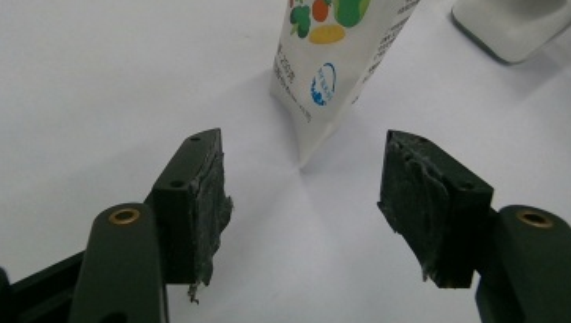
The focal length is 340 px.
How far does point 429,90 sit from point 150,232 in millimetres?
217

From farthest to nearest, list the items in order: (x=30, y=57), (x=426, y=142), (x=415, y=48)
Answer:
(x=415, y=48) → (x=30, y=57) → (x=426, y=142)

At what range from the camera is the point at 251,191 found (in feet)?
0.522

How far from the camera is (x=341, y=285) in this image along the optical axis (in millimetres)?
150

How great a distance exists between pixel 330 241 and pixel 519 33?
0.728 ft

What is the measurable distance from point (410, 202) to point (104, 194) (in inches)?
4.65

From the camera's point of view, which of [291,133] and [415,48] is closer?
[291,133]

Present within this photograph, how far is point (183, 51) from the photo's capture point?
7.48 inches

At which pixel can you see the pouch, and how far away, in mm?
(338, 33), 141 mm

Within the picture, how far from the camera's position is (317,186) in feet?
0.560

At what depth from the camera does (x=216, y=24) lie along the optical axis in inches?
8.21

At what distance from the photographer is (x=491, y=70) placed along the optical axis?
0.875ft

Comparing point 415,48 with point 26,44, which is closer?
point 26,44

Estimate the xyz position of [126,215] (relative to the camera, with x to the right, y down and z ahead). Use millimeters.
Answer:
(-33, 11, 70)

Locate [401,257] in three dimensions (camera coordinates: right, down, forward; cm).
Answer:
(5.4, 4.5, 16.5)

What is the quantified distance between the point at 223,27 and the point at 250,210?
0.120 m

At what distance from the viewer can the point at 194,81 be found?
0.597 feet

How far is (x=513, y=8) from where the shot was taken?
0.250 meters
